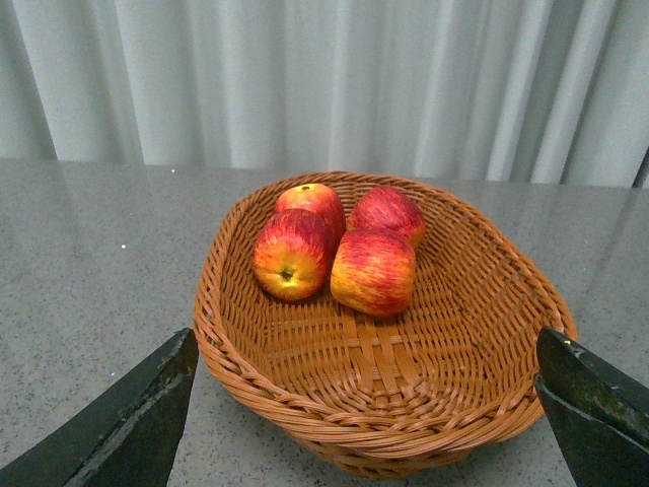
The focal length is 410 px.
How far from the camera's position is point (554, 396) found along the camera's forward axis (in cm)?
9.0

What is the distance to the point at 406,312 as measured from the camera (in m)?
0.333

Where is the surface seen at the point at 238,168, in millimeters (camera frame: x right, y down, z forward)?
(-144, -136, 684)

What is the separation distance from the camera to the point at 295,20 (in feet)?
1.939

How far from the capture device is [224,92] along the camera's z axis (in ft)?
2.073

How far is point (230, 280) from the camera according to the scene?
29.6cm

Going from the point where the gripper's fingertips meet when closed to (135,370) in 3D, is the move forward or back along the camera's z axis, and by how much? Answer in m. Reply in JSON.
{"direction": "back", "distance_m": 0.022}

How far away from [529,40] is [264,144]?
421mm

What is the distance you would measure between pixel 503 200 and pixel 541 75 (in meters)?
0.201

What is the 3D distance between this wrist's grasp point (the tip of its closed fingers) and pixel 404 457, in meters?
0.095

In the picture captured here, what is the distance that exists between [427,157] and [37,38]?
24.17 inches

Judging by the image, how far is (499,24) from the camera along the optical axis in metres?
0.574

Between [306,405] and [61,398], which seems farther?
[61,398]

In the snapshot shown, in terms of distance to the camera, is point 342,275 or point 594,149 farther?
point 594,149

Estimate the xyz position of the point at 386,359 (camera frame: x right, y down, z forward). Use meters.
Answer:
(0.044, 0.077, 0.285)

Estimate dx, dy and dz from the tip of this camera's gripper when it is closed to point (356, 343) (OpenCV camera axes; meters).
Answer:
(0.015, 0.048, 0.197)

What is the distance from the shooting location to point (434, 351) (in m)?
0.293

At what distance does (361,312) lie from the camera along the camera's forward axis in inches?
13.02

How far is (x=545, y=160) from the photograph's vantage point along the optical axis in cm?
65.6

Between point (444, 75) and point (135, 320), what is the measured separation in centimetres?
52.7

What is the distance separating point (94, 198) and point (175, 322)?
0.329m

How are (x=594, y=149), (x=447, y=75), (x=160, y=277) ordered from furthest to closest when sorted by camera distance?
(x=594, y=149) → (x=447, y=75) → (x=160, y=277)

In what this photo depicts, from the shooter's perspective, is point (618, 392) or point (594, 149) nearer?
point (618, 392)

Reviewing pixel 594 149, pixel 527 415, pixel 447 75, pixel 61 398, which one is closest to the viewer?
pixel 527 415

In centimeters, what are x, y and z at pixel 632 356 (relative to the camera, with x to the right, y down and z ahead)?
(24.1, 8.4, 31.4)

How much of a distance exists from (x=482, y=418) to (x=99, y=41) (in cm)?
72.9

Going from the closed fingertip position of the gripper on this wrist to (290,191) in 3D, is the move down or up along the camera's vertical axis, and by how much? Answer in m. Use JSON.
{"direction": "up", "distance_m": 0.076}
